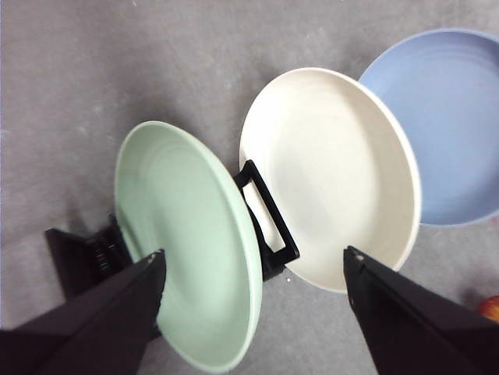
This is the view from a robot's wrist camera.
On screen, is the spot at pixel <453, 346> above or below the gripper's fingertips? In the image, the spot at pixel <453, 346> is below the gripper's fingertips.
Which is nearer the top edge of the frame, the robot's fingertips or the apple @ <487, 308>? The robot's fingertips are nearer the top of the frame than the apple @ <487, 308>.
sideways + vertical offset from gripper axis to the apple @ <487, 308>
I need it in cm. 26.3 cm to the right and 19.7 cm down, roughly.
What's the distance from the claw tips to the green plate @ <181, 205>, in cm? Looks like 18.6 cm.
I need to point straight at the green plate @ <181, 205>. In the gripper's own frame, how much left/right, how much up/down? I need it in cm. The in-plane displacement from the gripper axis to the green plate @ <181, 205> amounts to 6.4 cm to the left and 5.0 cm down.
